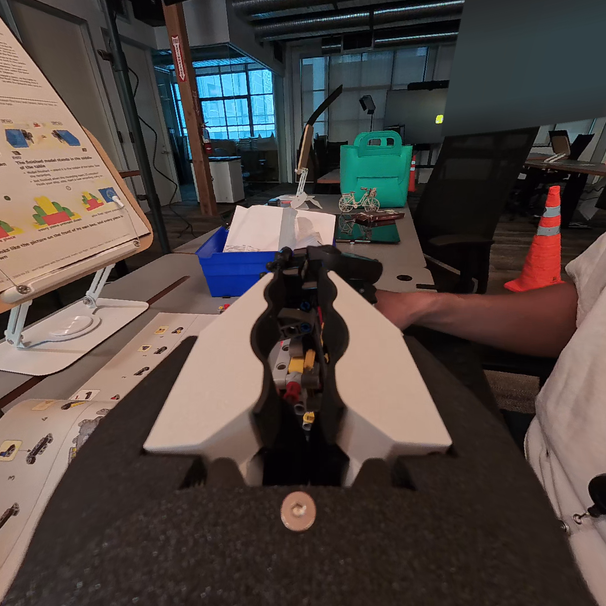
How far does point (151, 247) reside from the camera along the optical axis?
10.542 ft

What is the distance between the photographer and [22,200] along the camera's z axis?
39.9 cm

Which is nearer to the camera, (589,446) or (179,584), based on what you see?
(179,584)

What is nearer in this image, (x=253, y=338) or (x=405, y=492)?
(x=405, y=492)

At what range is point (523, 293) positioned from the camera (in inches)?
16.05

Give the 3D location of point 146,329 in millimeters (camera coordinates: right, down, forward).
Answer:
(-278, 48, 515)

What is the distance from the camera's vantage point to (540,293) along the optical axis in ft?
1.30

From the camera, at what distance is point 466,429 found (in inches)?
2.62

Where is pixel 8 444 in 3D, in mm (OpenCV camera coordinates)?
(-282, 136, 277)

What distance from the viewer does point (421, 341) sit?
1.465 ft

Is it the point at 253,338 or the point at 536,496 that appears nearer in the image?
the point at 536,496

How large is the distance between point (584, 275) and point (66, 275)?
2.171 ft

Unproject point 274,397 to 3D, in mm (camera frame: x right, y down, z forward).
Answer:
(-8, 27, 81)

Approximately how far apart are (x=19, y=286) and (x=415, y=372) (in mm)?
468

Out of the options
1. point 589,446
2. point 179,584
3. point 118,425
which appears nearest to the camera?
point 179,584

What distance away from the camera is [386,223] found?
1135 millimetres

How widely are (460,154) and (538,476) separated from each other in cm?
135.8

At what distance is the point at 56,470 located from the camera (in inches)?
10.29

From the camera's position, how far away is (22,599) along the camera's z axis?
43mm

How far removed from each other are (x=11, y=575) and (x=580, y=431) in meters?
0.48

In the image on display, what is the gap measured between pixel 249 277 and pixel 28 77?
17.89 inches

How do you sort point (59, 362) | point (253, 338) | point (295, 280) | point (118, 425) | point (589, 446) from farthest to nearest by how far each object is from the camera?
point (59, 362)
point (589, 446)
point (295, 280)
point (253, 338)
point (118, 425)

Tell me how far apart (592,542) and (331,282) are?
0.30 metres
